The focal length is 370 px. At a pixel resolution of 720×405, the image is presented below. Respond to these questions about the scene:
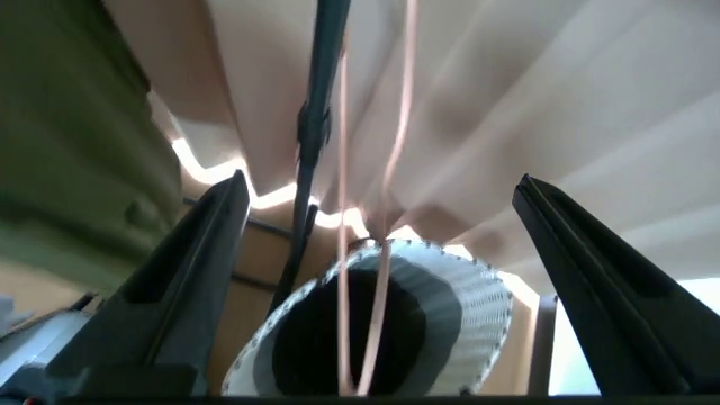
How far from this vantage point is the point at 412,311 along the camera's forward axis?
38.61 inches

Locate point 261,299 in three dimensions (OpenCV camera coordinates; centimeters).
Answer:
(-26.7, 27.0, 102.3)

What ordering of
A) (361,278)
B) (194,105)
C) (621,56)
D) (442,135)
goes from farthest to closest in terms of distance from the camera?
(361,278), (194,105), (442,135), (621,56)

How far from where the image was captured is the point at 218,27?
463 mm

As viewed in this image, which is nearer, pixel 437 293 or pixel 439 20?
pixel 439 20

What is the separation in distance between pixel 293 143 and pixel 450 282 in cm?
48.2

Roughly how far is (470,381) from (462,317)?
0.190m

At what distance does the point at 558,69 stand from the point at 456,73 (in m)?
0.119

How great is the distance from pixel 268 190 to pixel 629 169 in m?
0.856

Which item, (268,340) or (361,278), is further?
(361,278)

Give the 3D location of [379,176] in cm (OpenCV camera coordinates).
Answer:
(5.3, -6.4, 82.9)

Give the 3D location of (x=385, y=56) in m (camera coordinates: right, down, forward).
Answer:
(0.038, -0.195, 0.477)

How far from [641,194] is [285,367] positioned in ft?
2.602

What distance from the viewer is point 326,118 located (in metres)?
0.311

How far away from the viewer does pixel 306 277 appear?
3.497 ft

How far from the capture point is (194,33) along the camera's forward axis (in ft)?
1.934

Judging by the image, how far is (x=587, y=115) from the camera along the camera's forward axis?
47.9 centimetres

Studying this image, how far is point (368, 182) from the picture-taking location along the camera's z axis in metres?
0.877

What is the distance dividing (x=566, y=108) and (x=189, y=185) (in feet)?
3.213

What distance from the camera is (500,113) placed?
1.705 feet

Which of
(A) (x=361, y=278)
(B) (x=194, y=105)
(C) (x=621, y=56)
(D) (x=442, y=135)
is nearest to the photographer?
(C) (x=621, y=56)

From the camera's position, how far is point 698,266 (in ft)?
2.558
